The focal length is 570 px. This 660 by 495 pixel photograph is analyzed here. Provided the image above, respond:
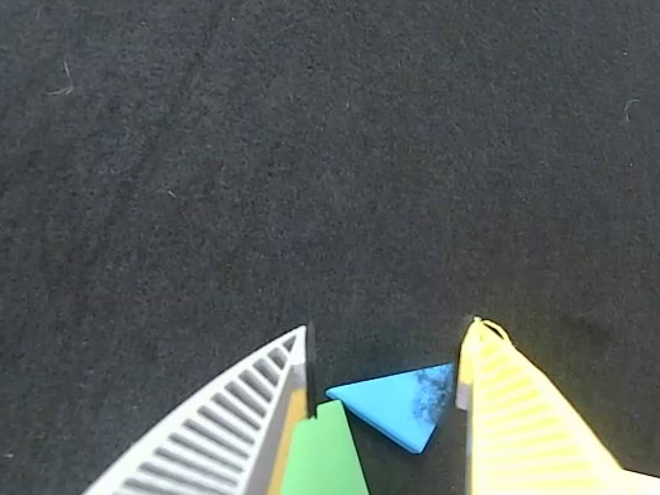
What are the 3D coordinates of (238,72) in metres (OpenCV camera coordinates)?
(-0.034, -0.066, 0.219)

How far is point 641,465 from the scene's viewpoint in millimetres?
193

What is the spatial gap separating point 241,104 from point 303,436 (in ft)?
0.39

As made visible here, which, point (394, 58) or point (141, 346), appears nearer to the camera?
point (141, 346)

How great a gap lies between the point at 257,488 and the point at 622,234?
189mm

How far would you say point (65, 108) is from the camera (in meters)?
0.20

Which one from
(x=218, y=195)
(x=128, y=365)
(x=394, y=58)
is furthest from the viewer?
(x=394, y=58)

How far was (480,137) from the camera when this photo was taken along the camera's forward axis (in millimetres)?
229

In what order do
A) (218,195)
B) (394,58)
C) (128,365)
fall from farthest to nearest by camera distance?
(394,58), (218,195), (128,365)

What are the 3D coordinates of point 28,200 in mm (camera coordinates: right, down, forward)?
(-95, -15, 186)

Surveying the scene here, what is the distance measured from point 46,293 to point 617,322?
0.20 m

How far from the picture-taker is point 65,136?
19.6 centimetres

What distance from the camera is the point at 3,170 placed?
0.19m

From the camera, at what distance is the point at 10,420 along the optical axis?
16.3 centimetres

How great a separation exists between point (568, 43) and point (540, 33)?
13 mm

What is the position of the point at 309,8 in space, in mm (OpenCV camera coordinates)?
(-8, -97, 236)

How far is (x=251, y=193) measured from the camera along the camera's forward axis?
0.20 meters

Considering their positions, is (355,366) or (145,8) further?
(145,8)

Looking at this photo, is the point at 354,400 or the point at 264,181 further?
the point at 264,181

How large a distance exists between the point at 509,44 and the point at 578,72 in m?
0.03

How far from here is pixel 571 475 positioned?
0.287 ft

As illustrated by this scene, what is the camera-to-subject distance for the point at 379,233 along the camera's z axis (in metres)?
0.21

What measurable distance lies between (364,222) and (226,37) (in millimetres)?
90
